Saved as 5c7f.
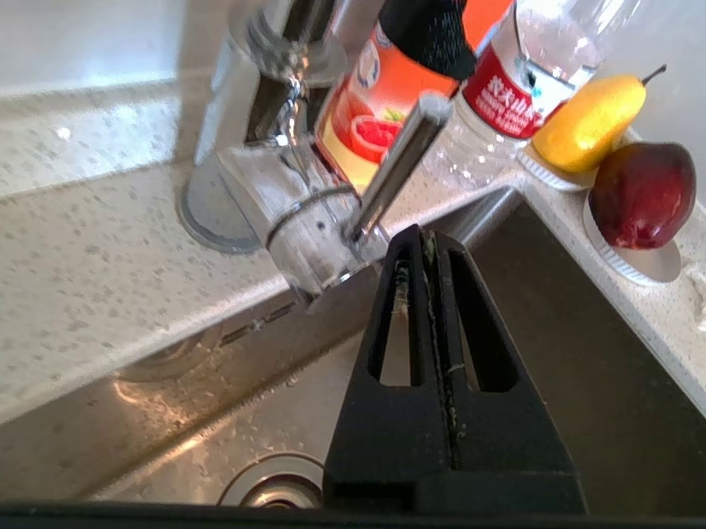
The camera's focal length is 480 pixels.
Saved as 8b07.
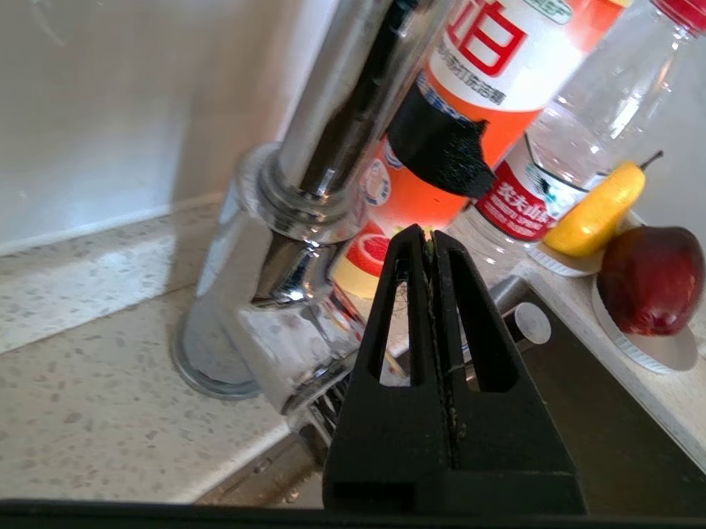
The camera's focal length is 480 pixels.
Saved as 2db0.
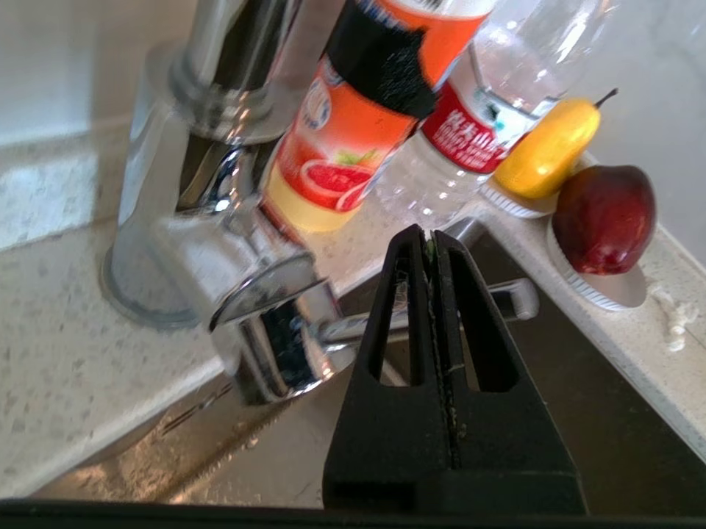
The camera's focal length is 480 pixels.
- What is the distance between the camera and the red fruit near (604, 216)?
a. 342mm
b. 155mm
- a
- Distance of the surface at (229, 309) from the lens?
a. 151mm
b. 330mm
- a
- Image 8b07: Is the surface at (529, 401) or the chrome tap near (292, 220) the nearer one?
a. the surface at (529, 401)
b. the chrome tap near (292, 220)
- a
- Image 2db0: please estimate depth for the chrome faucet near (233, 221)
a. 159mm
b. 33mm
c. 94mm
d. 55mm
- a
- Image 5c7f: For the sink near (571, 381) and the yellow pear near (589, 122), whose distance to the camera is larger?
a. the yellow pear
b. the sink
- b
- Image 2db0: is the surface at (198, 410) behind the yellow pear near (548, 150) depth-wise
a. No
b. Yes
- a
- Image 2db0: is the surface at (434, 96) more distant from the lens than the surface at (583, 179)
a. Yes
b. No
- b
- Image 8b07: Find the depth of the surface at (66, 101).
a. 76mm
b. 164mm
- b
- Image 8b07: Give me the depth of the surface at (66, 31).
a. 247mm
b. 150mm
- b
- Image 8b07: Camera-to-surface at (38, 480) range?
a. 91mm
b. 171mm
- b
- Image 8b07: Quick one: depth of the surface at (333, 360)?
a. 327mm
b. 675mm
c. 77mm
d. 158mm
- d
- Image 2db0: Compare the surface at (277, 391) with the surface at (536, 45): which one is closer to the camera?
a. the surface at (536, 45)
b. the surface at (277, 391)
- b
